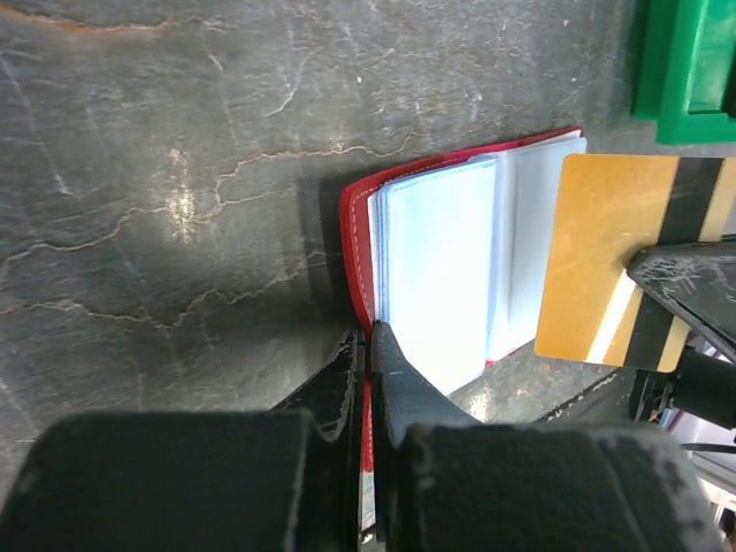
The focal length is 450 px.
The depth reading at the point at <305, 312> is fourteen centimetres.
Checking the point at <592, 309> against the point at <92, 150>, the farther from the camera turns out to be the point at <592, 309>.
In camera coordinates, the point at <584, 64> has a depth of twenty-one centimetres.
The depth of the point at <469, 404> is twenty-three centimetres.
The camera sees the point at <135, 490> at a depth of three centimetres.
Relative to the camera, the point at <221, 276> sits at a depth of twelve centimetres.
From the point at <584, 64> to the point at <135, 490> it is twenty-four centimetres.
